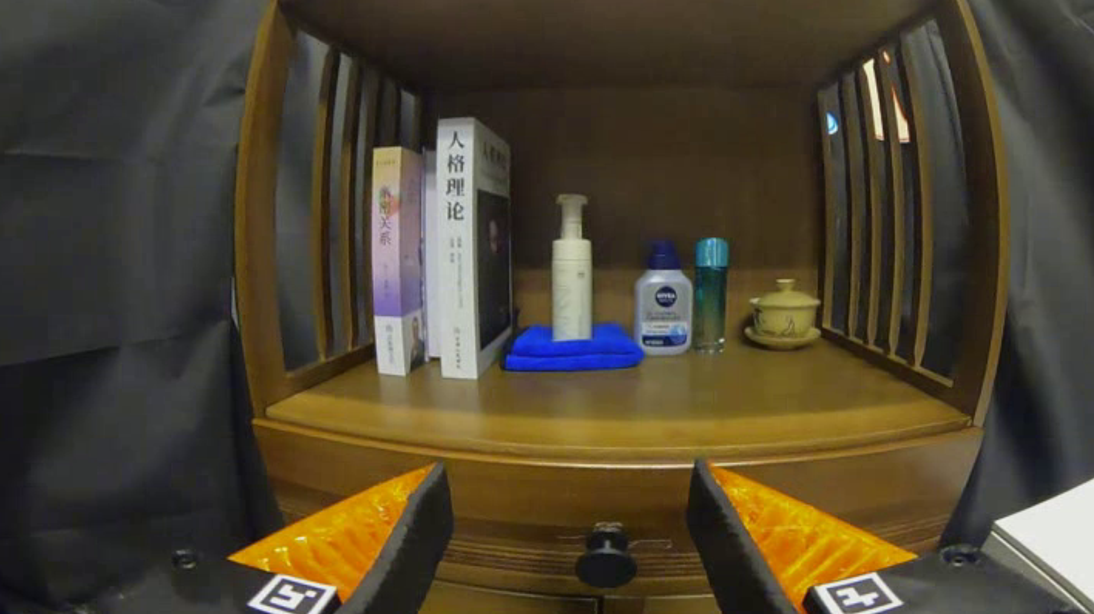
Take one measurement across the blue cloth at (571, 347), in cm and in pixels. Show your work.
True span ≈ 12.7 cm
Opposite edges: (506, 351), (635, 344)
Apparent span = √((635 − 506)² + (351 − 344)²) = 129 px
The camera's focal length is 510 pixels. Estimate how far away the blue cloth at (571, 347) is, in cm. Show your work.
Distance = focal length × true span / apparent span = 510 × 12.7 / 129 = 50.2 cm
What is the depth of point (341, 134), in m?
0.461
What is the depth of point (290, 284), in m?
0.758
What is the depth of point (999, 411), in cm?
80.4
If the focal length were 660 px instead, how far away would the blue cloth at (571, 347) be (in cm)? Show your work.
Distance = focal length × true span / apparent span = 660 × 12.7 / 129 = 65.0 cm
